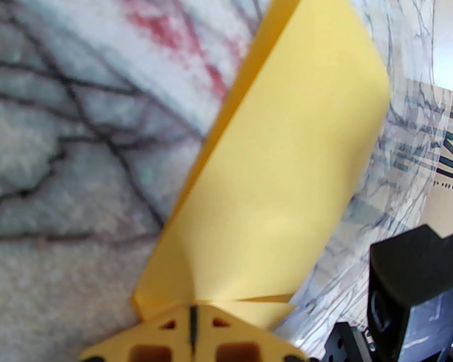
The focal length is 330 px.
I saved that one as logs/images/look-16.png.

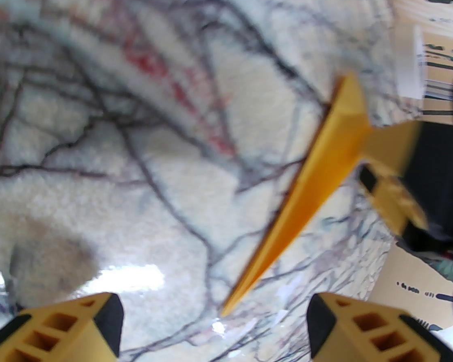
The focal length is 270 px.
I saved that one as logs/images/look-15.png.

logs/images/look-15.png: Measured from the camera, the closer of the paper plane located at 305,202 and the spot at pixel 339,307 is the spot at pixel 339,307.
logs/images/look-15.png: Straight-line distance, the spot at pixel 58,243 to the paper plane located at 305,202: 14.9 centimetres.
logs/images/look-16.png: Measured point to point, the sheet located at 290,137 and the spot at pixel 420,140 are 26.8 centimetres apart.
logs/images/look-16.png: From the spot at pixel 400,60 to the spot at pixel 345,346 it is 16.6 centimetres.
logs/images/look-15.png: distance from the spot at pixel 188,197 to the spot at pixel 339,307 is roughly 7.6 centimetres
